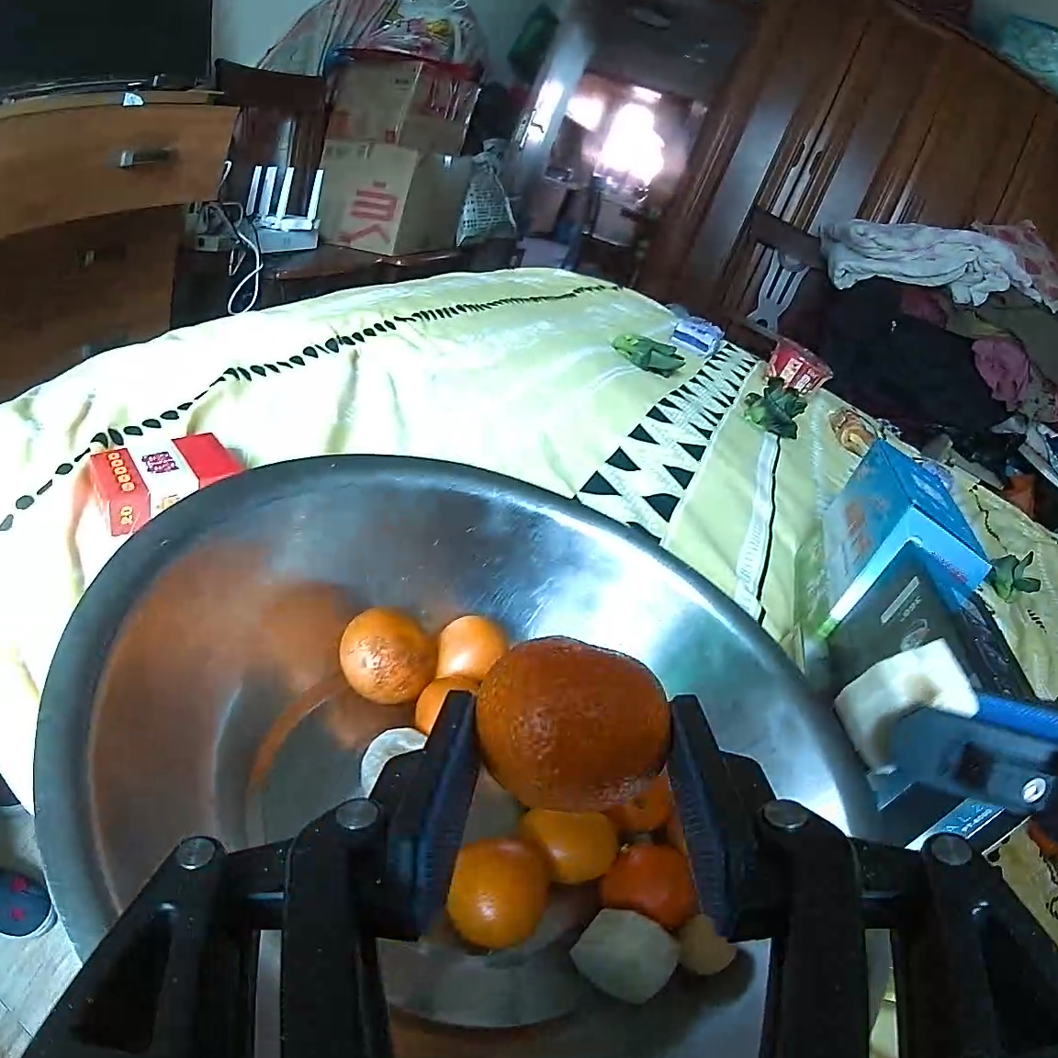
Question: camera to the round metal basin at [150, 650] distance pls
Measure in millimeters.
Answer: 132 mm.

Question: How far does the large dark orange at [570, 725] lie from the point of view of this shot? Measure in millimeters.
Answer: 102 mm.

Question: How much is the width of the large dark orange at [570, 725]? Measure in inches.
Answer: 1.5 in.

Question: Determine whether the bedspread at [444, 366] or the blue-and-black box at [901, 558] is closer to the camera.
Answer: The blue-and-black box.

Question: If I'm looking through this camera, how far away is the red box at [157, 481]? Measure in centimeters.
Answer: 23.3 cm.

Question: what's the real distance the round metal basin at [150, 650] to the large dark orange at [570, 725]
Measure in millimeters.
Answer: 131 mm.

